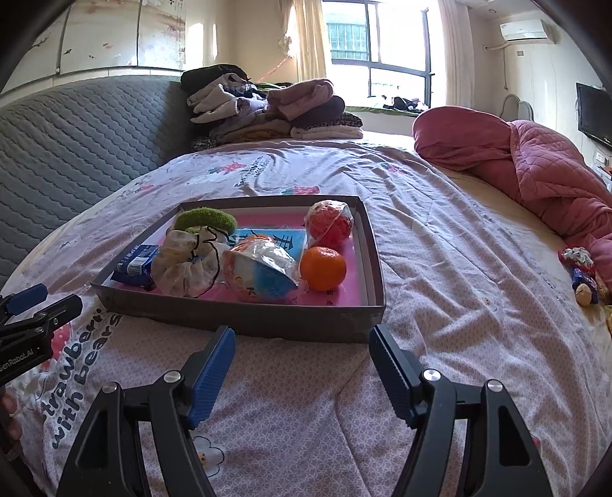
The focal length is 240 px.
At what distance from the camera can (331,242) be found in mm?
242

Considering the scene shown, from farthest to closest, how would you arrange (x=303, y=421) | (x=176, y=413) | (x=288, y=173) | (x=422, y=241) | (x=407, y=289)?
(x=288, y=173)
(x=422, y=241)
(x=407, y=289)
(x=303, y=421)
(x=176, y=413)

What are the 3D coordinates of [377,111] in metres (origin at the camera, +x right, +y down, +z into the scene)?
(0.863, -1.832, 2.204)

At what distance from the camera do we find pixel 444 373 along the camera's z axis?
0.441 feet

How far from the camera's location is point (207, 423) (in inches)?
4.47

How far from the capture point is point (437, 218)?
0.333 metres

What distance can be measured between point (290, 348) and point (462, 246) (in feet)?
0.857

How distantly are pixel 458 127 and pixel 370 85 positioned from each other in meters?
2.861

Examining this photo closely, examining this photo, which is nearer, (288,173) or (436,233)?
(436,233)

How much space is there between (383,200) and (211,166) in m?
0.534

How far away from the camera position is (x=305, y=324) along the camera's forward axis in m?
0.159

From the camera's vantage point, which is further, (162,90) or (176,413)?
(162,90)

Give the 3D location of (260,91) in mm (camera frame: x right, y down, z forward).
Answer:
(-305, -1235, 1282)

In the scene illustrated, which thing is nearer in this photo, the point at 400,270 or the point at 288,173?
the point at 400,270

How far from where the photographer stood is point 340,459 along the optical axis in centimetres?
9.7

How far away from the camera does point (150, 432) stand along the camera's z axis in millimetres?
102

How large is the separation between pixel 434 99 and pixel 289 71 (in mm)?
2018

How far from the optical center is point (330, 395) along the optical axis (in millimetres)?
131

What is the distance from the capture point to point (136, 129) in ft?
2.415

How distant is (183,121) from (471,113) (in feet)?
4.657

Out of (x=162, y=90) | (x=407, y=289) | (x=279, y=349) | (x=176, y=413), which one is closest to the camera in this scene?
(x=176, y=413)

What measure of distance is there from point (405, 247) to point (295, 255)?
0.133m

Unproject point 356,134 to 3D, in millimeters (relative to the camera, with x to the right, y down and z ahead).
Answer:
(278, -703, 1075)
